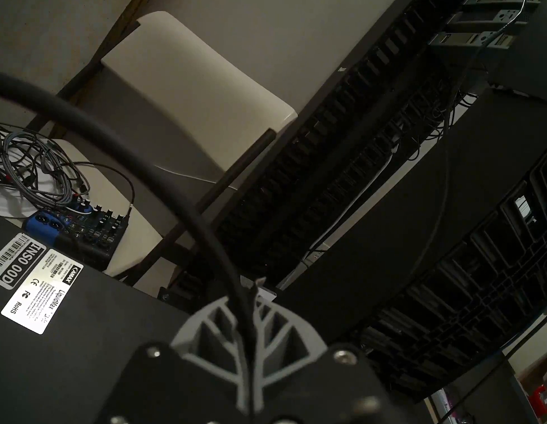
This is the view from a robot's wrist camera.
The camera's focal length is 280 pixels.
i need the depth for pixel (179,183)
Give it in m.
1.047 m
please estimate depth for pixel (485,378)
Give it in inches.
15.4 in
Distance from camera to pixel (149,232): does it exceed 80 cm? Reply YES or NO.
NO
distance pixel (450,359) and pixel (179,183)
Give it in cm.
98.6 cm
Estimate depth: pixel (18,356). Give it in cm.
12.2 cm
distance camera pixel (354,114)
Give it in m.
0.893 m
